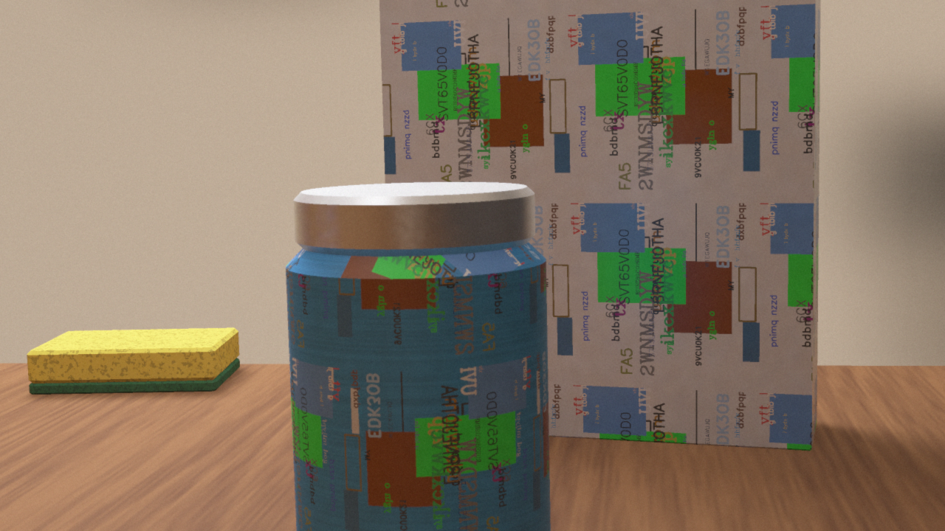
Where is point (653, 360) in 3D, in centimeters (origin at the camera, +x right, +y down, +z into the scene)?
(8.0, 4.2, 56.2)

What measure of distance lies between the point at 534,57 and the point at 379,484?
0.940ft

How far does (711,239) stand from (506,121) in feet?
0.342

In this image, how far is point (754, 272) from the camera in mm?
545

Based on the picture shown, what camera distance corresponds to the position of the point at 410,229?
1.033ft

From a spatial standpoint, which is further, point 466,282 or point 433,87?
point 433,87

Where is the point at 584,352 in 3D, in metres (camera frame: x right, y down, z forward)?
(0.050, 0.039, 0.571)

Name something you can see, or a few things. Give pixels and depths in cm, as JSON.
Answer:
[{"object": "sponge", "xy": [134, 361], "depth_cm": 69.3}]

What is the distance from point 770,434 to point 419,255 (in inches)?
11.15

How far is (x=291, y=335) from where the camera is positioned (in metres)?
0.338

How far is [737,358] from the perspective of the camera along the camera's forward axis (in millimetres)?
551

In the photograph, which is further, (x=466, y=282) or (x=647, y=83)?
(x=647, y=83)

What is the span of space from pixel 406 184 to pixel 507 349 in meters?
0.070

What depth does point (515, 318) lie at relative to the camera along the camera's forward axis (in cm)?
32.6

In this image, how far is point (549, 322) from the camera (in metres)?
0.575

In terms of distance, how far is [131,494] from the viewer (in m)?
0.507

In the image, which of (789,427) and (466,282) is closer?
(466,282)

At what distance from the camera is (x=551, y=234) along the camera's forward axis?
569mm
